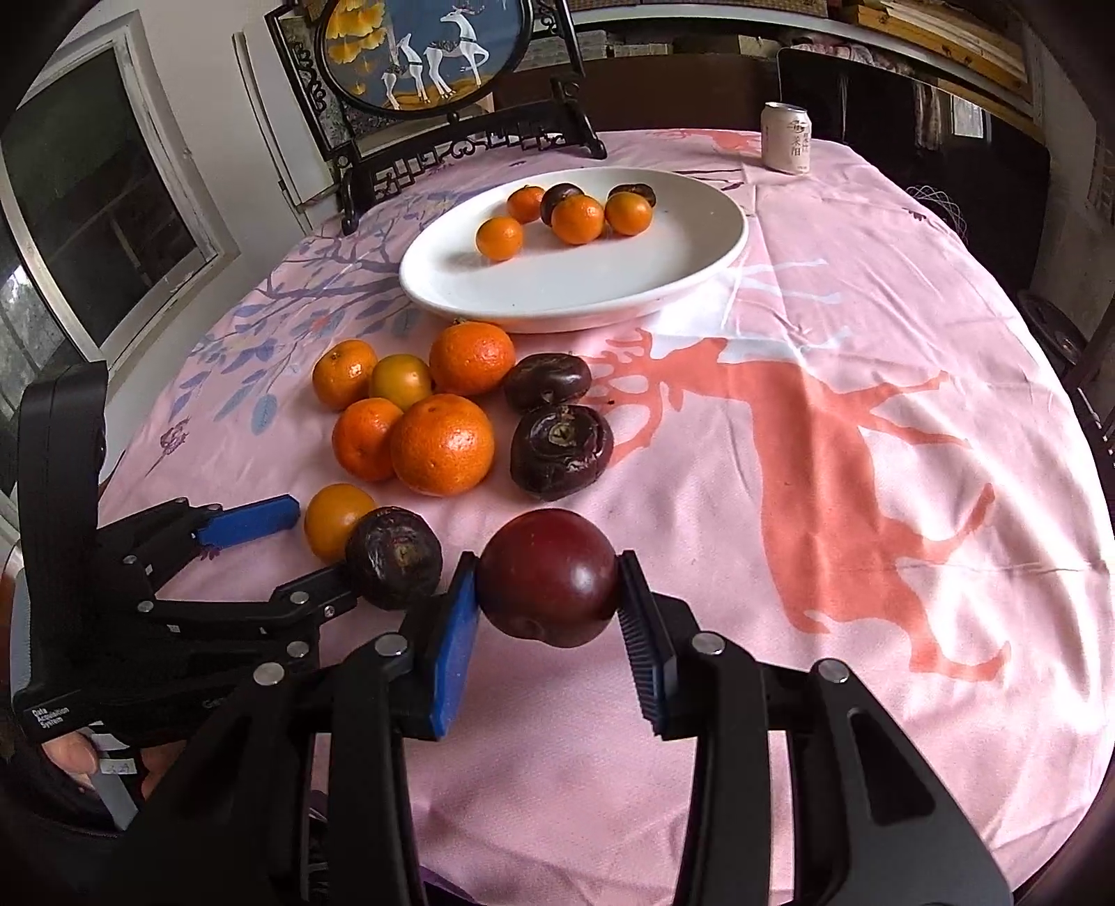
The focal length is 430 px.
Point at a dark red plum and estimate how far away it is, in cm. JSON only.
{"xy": [548, 579], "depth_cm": 10.5}
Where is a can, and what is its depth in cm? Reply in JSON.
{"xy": [788, 138], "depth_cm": 34.2}
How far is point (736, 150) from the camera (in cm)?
44.5
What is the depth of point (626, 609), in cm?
10.4
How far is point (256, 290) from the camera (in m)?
0.448
